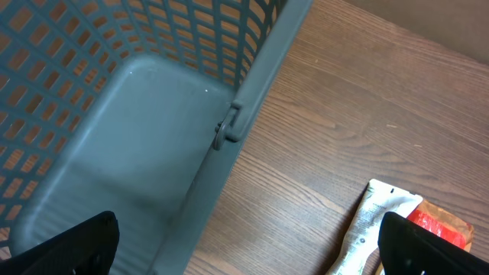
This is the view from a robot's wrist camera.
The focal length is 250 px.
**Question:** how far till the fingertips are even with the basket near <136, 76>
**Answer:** ~35.5 centimetres.

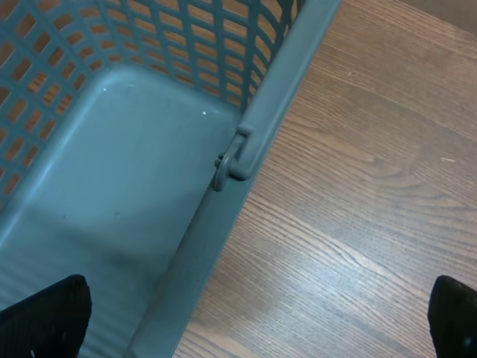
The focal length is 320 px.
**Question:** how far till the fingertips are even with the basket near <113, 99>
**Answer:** ~35.1 centimetres.

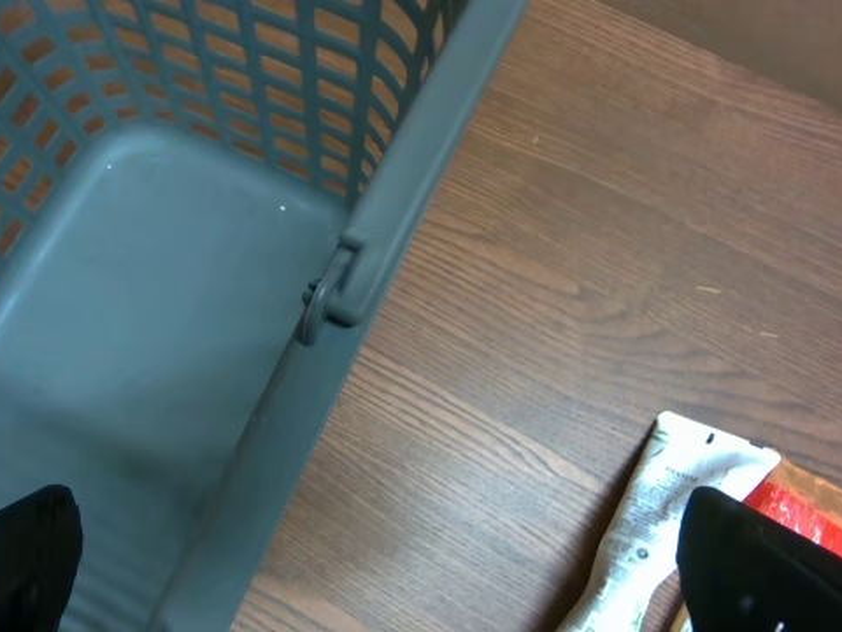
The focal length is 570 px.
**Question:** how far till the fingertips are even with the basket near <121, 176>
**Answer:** ~35.5 centimetres.

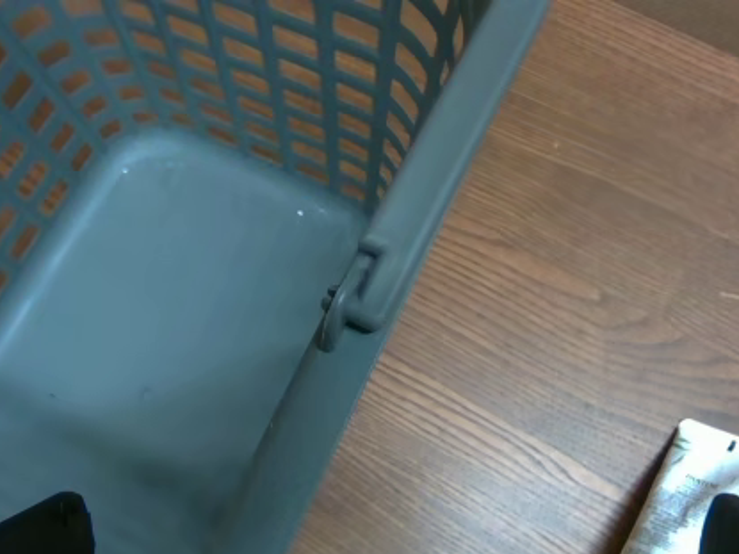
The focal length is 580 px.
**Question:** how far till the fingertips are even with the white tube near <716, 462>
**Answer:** ~22.1 centimetres.

